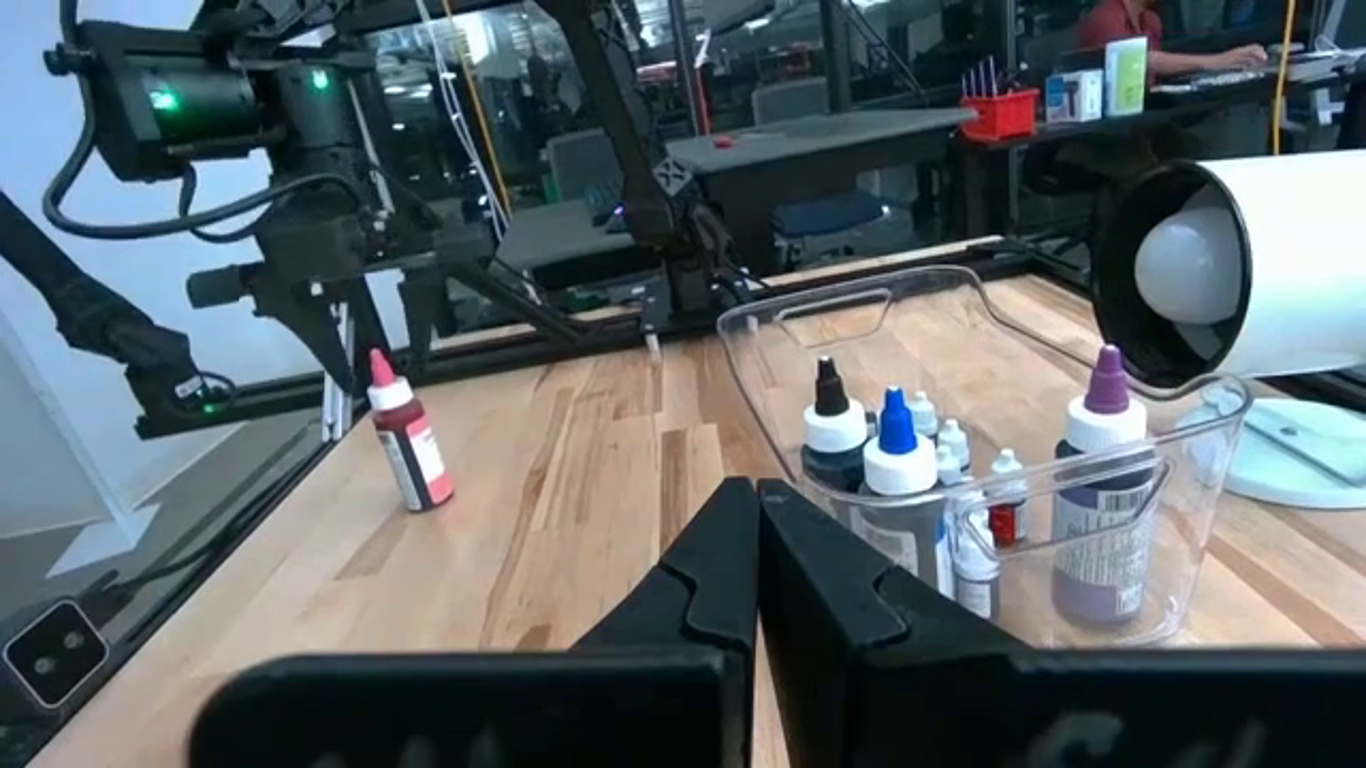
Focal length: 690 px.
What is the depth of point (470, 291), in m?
0.769
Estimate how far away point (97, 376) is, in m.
2.491
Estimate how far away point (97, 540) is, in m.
2.388
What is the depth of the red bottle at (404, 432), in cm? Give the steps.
True size ≈ 12.0 cm
Endpoints: (371, 350), (434, 506)
Size in pixels = sqrt((434 - 371)^2 + (506 - 350)^2) = 168 px
Depth = focal length * true size / size in pixels = 690 * 12.0 / 168 = 49.3 cm
